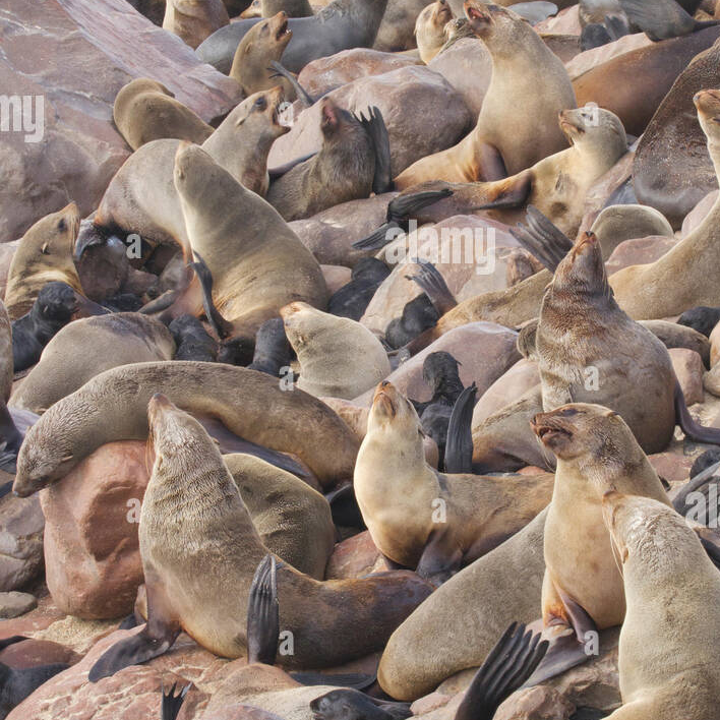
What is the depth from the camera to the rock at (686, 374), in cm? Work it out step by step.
Edge pixels: (682, 348), (700, 403)
True size across the line of sight ≈ 23.8 cm
Size in pixels = √((700 − 682)² + (403 − 348)²) = 58 px
Focal length ≈ 3090 px
Distance = focal length × true size / size in pixels = 3090 × 23.8 / 58 = 1268.0 cm
